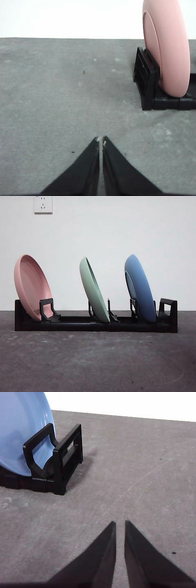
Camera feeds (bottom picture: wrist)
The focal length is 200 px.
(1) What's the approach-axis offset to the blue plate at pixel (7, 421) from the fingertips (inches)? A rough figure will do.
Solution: 9in.
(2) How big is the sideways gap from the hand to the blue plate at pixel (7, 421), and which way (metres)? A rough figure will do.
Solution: Left: 0.18m.
